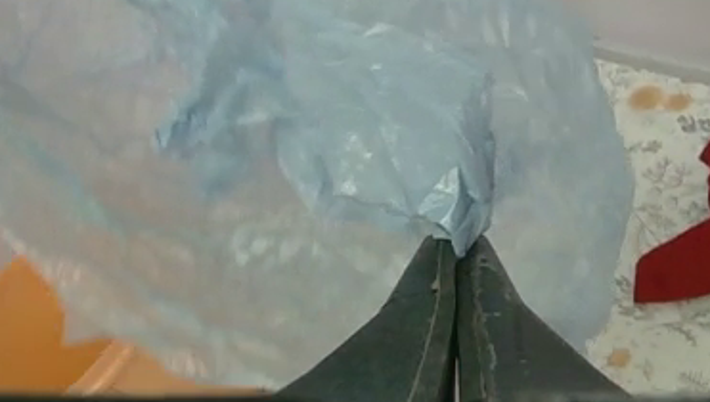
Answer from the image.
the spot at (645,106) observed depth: 0.870 metres
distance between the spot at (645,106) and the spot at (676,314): 0.270 metres
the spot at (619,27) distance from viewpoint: 0.914 metres
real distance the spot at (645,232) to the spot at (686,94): 0.184 metres
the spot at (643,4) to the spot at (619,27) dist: 0.066 metres
